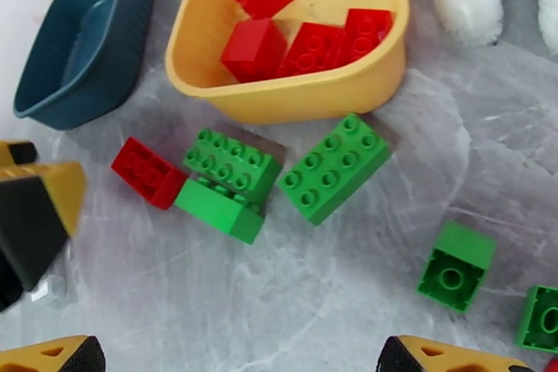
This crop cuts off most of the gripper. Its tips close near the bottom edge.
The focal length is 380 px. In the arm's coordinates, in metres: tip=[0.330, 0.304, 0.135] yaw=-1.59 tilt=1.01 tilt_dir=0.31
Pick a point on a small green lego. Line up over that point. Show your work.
Small green lego: pixel (457, 265)
Where the gripper would land: (346, 347)
Offset right in the image ≈ 0.065 m
Offset up in the image ≈ 0.032 m
Image right, in the arm's axes = (cos(yaw), sin(yaw)) = (cos(-1.59), sin(-1.59)) = (-0.019, -1.000)
Image up, in the arm's axes = (-sin(yaw), cos(yaw)) = (1.000, -0.019)
Move = offset right * image right + offset up * image up = 0.065 * (-0.019, -1.000) + 0.032 * (1.000, -0.019) = (0.031, -0.066) m
Target = tip + move = (0.330, 0.304) + (0.031, -0.066) = (0.361, 0.238) m
Distance to move = sqrt(0.031^2 + (-0.066)^2) = 0.073 m
Already lined up (within 0.02 m)? 0.073 >= 0.02, so no
